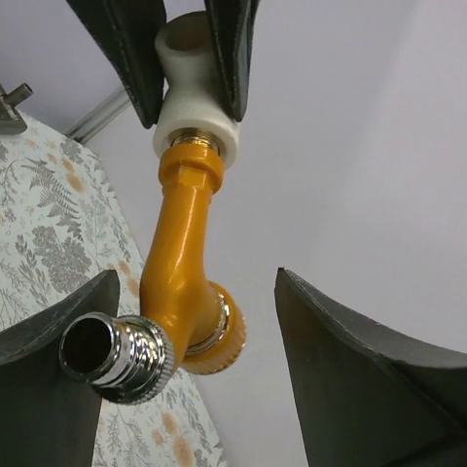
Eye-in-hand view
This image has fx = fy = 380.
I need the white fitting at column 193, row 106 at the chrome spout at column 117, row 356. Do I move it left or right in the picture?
left
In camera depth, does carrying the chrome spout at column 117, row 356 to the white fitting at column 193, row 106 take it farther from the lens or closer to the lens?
farther
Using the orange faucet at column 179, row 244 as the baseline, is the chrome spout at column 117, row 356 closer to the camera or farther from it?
closer
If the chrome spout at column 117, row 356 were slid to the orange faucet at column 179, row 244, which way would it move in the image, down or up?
up
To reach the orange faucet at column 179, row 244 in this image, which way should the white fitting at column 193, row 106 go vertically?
down
